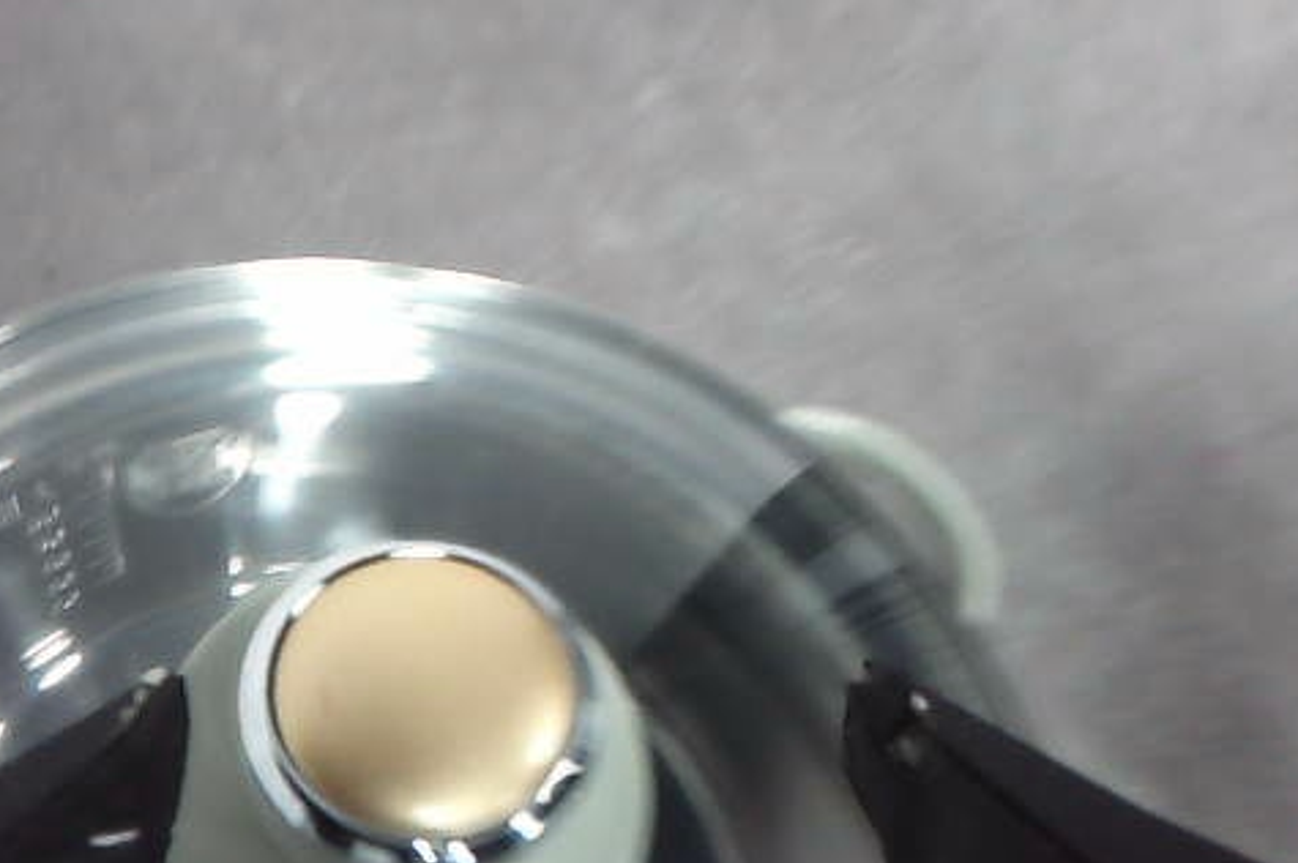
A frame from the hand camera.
The estimated width of the knob is 0.039 m.
The straight-line distance between the knob at (422, 757) and the lid at (36, 512) is 0.124 m.
The depth of the lid is 0.244 m.
Looking through the camera, the knob is about 0.156 m away.
